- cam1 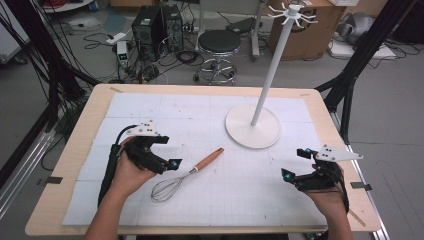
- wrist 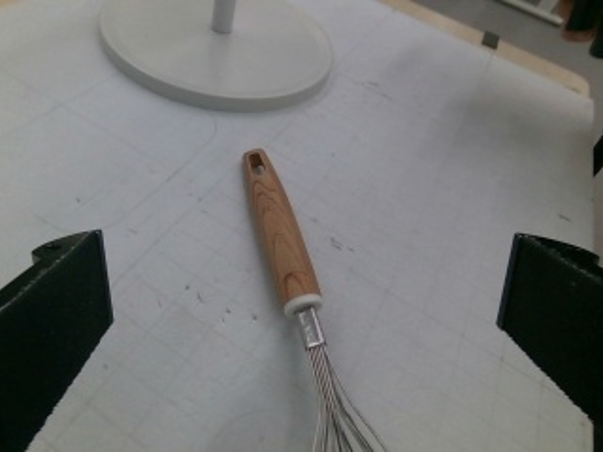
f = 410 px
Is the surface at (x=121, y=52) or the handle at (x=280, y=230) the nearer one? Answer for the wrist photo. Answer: handle at (x=280, y=230)
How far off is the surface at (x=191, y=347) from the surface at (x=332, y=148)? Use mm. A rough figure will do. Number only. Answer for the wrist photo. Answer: 187
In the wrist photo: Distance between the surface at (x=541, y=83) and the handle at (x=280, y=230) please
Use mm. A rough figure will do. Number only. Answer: 421
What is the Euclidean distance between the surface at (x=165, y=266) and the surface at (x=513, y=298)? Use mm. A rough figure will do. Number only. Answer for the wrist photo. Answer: 171
